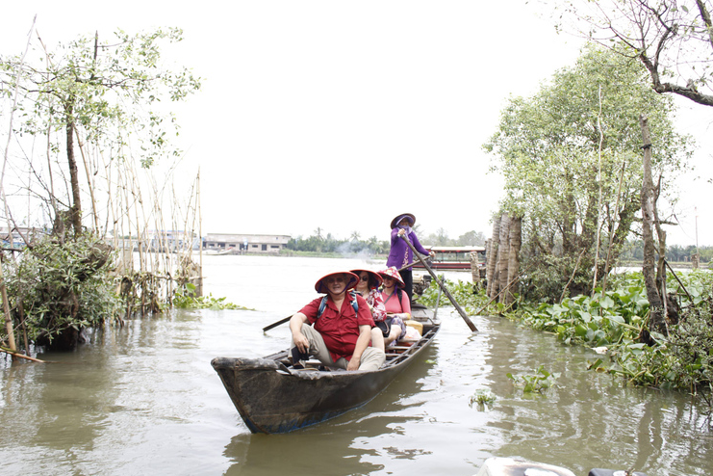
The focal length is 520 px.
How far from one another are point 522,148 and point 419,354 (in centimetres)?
1123

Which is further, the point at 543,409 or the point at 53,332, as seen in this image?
the point at 53,332

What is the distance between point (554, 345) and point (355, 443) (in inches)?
202

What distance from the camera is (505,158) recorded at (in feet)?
53.3

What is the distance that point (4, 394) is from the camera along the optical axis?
4624 mm

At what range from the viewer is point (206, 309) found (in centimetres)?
1143

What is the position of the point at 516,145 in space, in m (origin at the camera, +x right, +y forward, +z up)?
(4.89, 15.87, 2.81)

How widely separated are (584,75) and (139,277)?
12.1m

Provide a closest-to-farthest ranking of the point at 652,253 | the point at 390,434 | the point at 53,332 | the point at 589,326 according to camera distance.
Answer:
1. the point at 390,434
2. the point at 652,253
3. the point at 53,332
4. the point at 589,326

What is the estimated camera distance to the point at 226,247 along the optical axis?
6625 cm

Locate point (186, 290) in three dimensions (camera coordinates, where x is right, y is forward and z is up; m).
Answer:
(-3.71, 11.24, -1.14)

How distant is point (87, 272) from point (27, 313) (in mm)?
759

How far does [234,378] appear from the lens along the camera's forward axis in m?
3.31

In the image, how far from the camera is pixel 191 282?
37.8ft

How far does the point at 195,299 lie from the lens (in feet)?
37.8

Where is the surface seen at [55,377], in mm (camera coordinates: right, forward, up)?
(-3101, 5316, -1432)

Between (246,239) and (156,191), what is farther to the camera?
(246,239)

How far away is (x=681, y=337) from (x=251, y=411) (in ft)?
12.1

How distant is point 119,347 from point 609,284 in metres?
8.31

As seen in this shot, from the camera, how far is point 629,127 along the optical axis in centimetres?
1319

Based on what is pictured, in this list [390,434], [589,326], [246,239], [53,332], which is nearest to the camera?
[390,434]

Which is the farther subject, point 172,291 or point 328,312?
point 172,291

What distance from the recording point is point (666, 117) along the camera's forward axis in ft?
43.9
